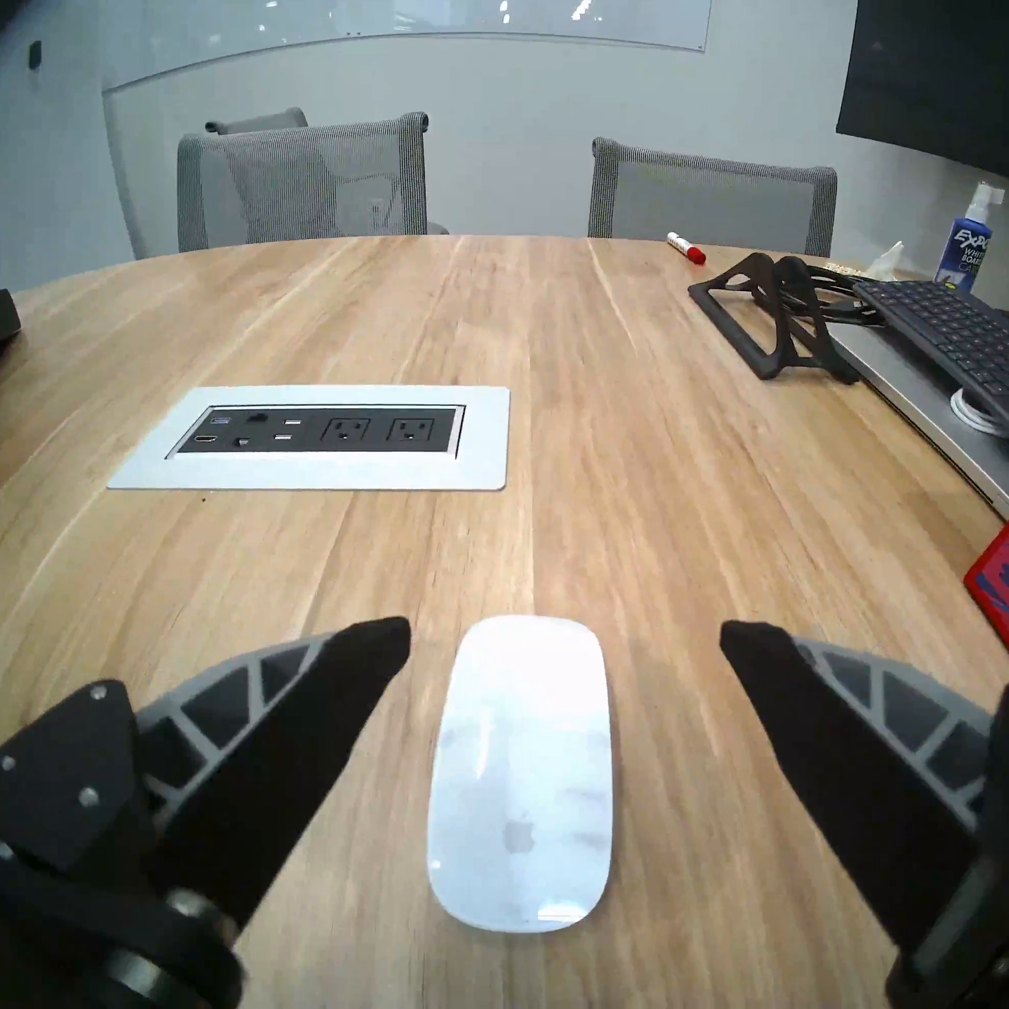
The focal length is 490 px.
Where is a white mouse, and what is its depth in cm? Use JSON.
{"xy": [525, 775], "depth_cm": 14.9}
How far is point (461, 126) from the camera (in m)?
1.98
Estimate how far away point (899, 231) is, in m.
0.91
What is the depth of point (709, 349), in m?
0.45
